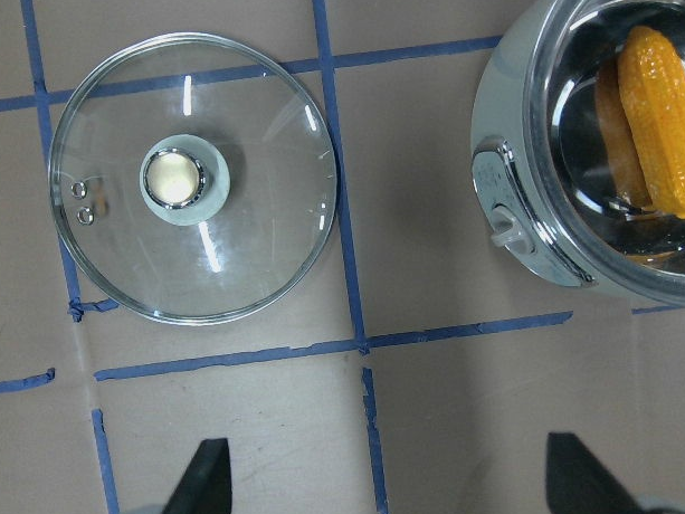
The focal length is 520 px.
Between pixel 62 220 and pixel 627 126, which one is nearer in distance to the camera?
pixel 627 126

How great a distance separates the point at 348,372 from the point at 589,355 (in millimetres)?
210

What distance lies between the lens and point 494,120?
1.124 feet

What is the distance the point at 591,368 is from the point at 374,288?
0.662 ft

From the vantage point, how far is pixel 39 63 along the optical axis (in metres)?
0.424

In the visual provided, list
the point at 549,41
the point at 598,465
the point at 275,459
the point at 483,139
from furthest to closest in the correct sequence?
the point at 275,459
the point at 483,139
the point at 549,41
the point at 598,465

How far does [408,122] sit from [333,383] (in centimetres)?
23.1

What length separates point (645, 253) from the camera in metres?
0.388

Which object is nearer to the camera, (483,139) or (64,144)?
(483,139)

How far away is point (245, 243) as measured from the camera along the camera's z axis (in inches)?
17.23

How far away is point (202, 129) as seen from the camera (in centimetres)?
42.9

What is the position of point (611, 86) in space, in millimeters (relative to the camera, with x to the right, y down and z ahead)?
(199, -126, 381)

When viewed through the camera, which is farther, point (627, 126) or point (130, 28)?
point (130, 28)

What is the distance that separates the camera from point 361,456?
0.454 meters

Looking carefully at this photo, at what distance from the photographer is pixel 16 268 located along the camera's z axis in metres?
0.439

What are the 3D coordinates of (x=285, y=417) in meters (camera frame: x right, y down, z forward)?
(-0.050, 0.140, 0.451)

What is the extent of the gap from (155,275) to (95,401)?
12.4 cm

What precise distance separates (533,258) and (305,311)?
19.1 centimetres

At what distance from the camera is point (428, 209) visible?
17.12 inches

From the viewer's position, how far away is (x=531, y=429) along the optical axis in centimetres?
45.3

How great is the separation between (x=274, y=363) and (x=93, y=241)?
18.4 centimetres

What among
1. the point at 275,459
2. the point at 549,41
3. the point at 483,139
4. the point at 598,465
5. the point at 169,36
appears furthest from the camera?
the point at 275,459

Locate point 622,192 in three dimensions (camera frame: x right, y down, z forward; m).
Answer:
(0.211, -0.048, 0.388)
